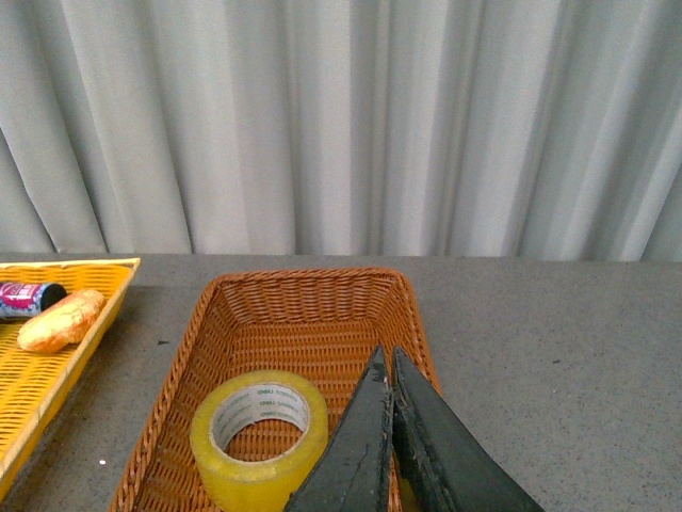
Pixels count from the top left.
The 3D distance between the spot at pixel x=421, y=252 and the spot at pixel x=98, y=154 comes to 515 mm.
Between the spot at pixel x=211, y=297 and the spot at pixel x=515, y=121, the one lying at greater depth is the spot at pixel x=515, y=121.
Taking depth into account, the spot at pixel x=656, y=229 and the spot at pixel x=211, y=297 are 675 mm apart.
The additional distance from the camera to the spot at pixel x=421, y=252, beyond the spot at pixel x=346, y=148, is 93 mm.
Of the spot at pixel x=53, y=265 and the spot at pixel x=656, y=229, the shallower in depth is the spot at pixel x=53, y=265.
